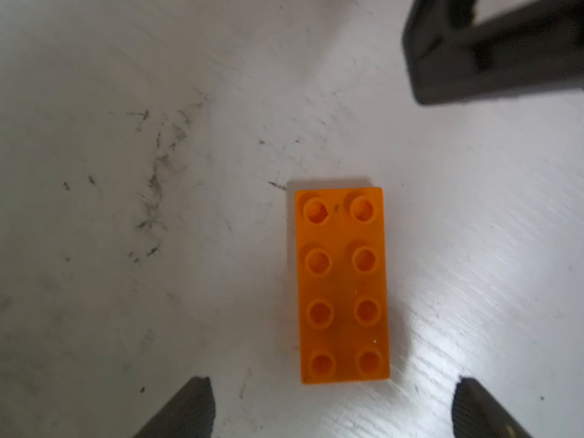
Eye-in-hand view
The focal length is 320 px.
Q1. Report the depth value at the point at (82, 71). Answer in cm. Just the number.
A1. 12.6

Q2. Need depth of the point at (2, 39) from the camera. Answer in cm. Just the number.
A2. 12.9

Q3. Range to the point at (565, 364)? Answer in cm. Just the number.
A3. 10.9

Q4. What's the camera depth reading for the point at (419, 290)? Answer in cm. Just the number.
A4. 11.4

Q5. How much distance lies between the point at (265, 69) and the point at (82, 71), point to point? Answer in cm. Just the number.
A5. 6.6

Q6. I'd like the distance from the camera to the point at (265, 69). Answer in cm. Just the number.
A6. 12.0

